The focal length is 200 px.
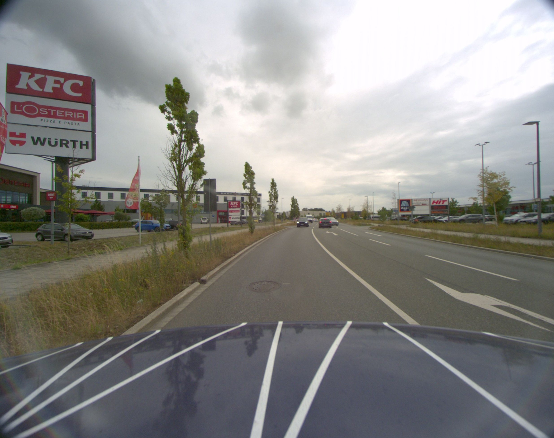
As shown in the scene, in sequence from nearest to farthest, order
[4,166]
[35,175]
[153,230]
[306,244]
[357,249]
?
1. [357,249]
2. [306,244]
3. [153,230]
4. [4,166]
5. [35,175]

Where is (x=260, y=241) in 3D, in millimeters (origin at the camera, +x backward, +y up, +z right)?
(-13822, -1550, -1119)

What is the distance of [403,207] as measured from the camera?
35.7 meters

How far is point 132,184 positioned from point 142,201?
110 inches

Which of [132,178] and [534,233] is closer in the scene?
[534,233]

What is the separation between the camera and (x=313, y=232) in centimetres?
2145

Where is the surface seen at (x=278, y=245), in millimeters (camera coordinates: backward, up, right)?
(-12350, -1610, 79)

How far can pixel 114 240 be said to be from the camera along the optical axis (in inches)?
729

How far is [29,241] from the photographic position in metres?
17.2

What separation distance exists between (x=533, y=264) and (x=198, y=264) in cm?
1090

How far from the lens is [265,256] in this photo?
9044mm

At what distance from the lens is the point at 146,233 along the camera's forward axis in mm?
24550

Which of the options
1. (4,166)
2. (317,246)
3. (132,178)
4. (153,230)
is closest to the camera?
(317,246)

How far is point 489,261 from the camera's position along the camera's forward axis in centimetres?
731

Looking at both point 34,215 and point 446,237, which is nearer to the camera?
point 446,237

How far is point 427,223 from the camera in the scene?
84.1ft

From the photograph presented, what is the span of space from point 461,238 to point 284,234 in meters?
13.4

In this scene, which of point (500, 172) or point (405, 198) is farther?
point (405, 198)

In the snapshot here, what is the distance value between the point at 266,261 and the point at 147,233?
22.4 meters

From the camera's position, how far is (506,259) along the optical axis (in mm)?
7590

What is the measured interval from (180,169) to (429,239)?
50.0ft

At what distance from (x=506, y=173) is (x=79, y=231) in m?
35.3

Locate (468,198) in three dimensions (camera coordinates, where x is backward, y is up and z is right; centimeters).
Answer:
(-1793, 181, 1720)
